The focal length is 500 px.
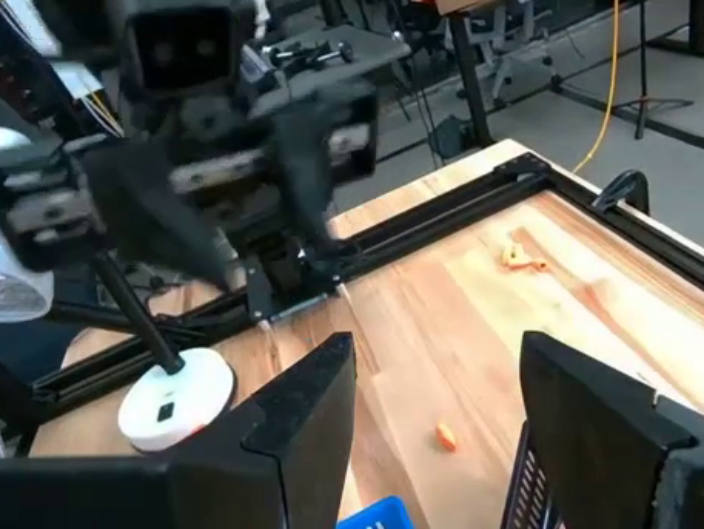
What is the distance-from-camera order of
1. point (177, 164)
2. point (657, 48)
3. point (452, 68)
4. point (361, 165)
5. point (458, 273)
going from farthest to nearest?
point (452, 68)
point (657, 48)
point (458, 273)
point (361, 165)
point (177, 164)

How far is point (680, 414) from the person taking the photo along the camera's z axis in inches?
2.53

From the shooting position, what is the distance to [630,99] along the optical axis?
257.4 cm

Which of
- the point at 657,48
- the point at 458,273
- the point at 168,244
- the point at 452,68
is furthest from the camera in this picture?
the point at 452,68

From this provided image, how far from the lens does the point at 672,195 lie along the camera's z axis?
6.115ft

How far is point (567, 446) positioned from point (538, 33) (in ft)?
12.340

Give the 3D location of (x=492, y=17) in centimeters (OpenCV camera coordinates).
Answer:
(84.4, -148.3, 292.2)

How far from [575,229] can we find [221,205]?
1.494ft

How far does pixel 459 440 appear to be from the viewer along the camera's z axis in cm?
41.4

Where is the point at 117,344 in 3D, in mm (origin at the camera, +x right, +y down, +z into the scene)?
(-311, 107, 694)

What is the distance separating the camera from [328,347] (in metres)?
0.095

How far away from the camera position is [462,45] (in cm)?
259.6

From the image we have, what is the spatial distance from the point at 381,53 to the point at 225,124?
82.7 cm

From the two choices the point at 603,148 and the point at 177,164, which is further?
the point at 603,148

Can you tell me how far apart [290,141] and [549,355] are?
0.596 feet

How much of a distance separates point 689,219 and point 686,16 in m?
2.304

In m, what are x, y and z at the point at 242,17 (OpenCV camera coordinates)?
(-0.049, -0.111, 0.228)

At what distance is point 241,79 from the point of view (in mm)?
256

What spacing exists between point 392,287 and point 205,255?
0.434 meters

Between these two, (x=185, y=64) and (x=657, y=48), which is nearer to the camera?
(x=185, y=64)

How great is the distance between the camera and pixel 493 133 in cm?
283.1

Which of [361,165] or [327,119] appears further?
[361,165]

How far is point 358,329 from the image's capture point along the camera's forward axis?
577 mm
